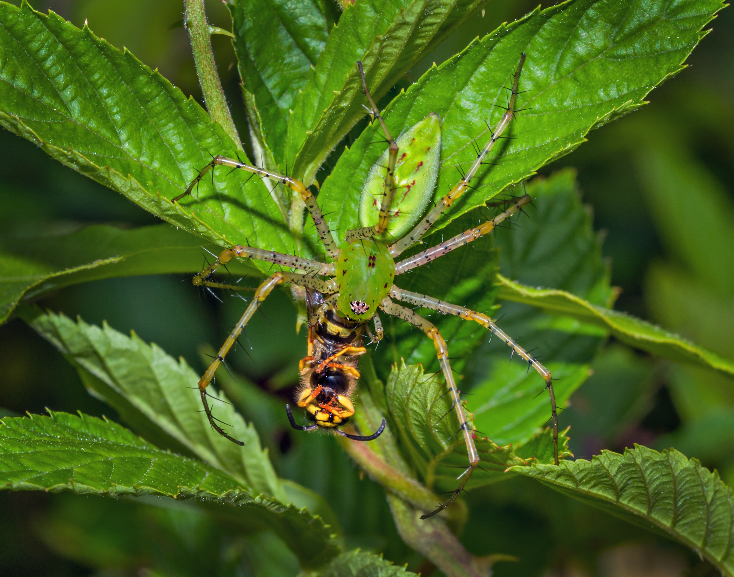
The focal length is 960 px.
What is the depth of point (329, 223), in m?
0.093
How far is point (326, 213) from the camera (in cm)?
9.2
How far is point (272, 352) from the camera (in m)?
0.145
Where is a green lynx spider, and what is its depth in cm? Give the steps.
Location: (375, 270)
Edge pixels: (177, 197), (547, 373)
Size in pixels = √((547 - 177)² + (373 - 197)²) = 410 px
Actual size ≈ 4.4 cm
Distance from the camera = focal length × actual size / size in pixels = 960 × 4.4 / 410 = 10.3 cm
